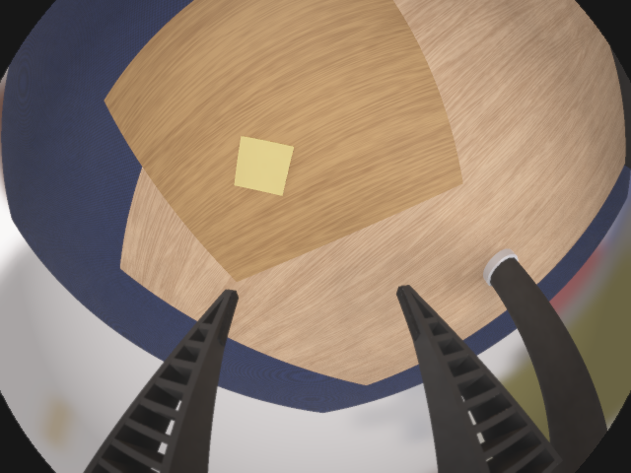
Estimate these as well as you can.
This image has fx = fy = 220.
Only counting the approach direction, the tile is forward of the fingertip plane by 19.4 centimeters.
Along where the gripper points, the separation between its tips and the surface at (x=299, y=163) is 19.7 centimeters.
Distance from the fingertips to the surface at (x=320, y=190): 20.0 centimeters.
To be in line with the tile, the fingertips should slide 6.1 centimeters left.
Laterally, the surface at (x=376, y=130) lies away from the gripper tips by 7.3 centimeters right.
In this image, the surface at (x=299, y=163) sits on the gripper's left.
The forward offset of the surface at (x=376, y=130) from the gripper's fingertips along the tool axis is 19.5 centimeters.
